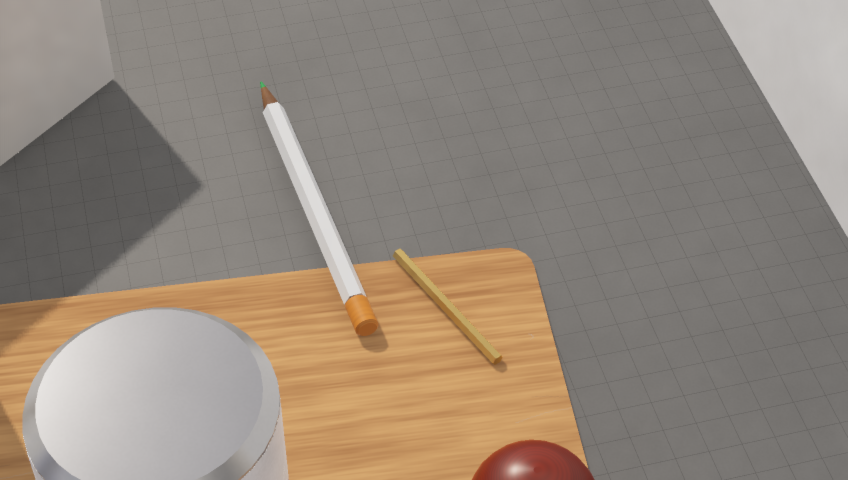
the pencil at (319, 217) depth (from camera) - 0.602 metres
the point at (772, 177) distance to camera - 0.631 metres
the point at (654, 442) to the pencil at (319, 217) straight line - 0.154 metres
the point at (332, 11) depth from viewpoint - 0.698 metres
